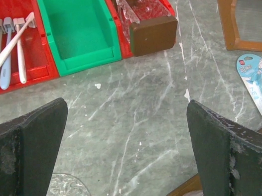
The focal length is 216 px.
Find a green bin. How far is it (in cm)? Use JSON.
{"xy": [74, 22], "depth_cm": 47.4}
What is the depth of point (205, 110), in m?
0.12
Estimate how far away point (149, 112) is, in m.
0.41
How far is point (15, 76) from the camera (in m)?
0.36
